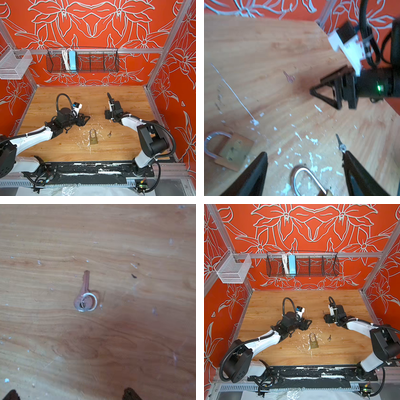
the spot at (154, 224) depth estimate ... 19.5cm
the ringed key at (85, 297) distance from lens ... 17.1cm
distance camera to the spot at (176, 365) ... 15.5cm
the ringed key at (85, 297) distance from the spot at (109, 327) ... 3.9cm
